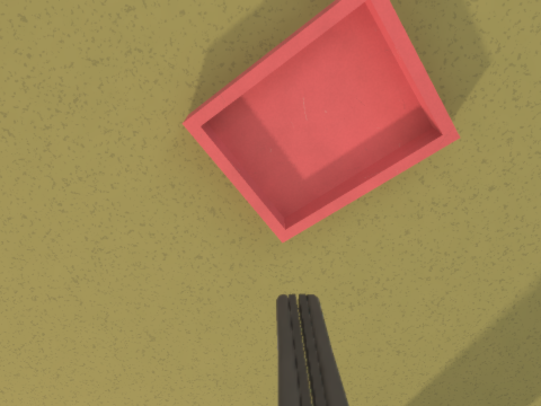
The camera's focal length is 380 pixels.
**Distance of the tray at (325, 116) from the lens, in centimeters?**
It's 17.3 centimetres away.

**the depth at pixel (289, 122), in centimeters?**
Somewhere near 17.4 centimetres.

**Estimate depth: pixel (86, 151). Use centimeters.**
18.2 centimetres or so.

